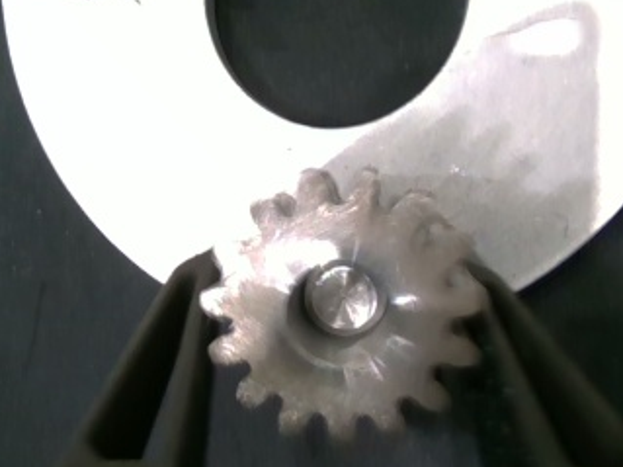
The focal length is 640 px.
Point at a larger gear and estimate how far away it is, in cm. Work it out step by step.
Location: (340, 315)
Opposite edges: (201, 300), (479, 309)
Size in pixels = √((479 − 201)² + (309 − 300)²) = 278 px
Physical size ≈ 4.4 cm
Distance = focal length × physical size ÷ size in pixels = 640 × 4.4 ÷ 278 = 10.1 cm
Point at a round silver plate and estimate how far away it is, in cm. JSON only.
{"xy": [106, 157], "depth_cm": 13.7}
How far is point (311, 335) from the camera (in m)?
0.10
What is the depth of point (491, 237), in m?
0.13
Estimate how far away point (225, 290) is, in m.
0.10
